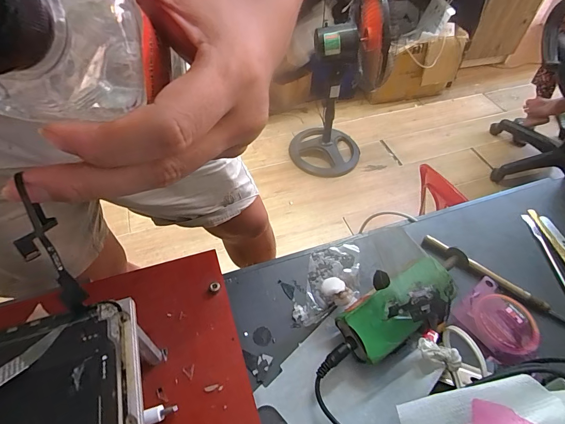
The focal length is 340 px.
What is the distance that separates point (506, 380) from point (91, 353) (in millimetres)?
234

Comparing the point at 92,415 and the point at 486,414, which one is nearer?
the point at 92,415

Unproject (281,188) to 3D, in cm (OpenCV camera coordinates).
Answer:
(-0.4, -10.3, 145.9)

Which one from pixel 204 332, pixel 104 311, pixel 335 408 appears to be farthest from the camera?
pixel 335 408

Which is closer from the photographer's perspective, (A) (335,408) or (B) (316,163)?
(A) (335,408)

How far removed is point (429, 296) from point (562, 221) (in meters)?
0.21

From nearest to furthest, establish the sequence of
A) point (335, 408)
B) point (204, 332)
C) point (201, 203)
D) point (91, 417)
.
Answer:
point (91, 417)
point (204, 332)
point (335, 408)
point (201, 203)

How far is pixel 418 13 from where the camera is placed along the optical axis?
1.88 metres

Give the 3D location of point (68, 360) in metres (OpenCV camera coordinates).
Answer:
(-0.081, 0.056, 0.128)

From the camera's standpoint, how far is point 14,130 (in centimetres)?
35.6

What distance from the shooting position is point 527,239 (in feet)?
1.10

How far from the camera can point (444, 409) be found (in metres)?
0.21

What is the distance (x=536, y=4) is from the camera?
5.910 ft

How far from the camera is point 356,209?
137.8cm

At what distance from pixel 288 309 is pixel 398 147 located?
1483 mm

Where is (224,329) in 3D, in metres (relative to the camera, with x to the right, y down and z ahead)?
(-0.034, 0.067, 0.194)

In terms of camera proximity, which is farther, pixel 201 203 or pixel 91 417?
pixel 201 203

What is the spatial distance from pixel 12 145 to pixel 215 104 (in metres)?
0.34

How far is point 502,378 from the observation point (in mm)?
210

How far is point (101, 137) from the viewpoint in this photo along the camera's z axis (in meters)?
0.13

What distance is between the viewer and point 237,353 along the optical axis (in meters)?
0.19

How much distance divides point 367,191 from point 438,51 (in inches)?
31.55

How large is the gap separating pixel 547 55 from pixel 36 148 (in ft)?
5.18
